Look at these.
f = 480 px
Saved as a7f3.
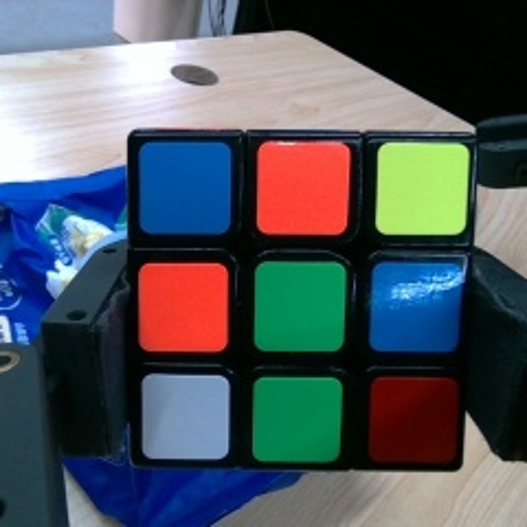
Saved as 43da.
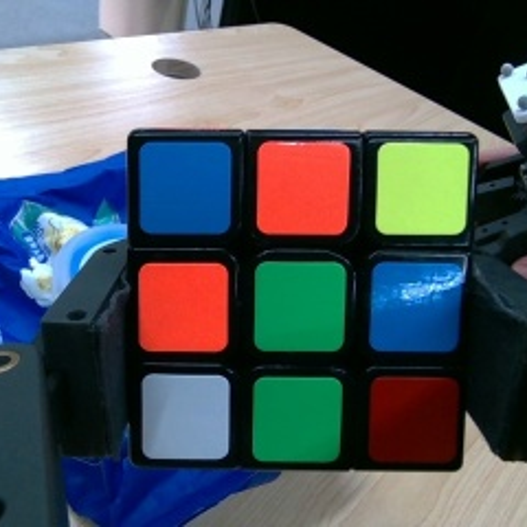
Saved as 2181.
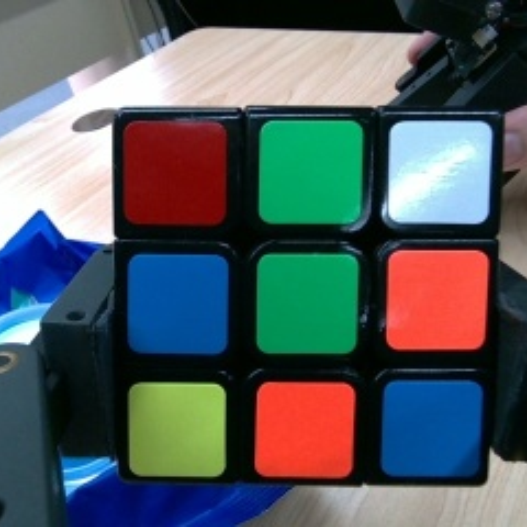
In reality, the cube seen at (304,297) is 6 centimetres wide.
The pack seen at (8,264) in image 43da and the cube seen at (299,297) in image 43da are 18 centimetres apart.
